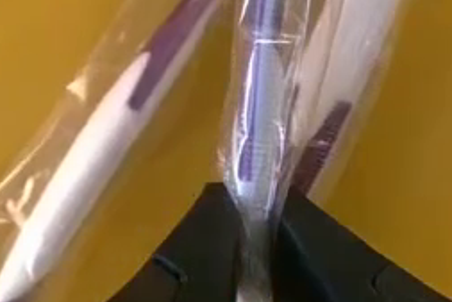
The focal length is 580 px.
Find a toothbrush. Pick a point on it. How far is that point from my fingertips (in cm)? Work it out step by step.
Where the fingertips would meet: pixel (251, 223), depth ≈ 11.0 cm
Toothbrush: pixel (125, 109), depth ≈ 11.5 cm
Ahead = object depth − fingertip depth = 11.5 − 11.0 = 0.5 cm
Right of the fingertips ≈ -2.5 cm
Down from the fingertips ≈ -2.2 cm
Total distance = √(ahead² + right² + down²) = √(0.5² + (-2.5)² + (-2.2)²) = 3.4 cm
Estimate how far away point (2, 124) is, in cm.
12.3
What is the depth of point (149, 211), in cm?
12.4
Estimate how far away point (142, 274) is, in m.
0.071
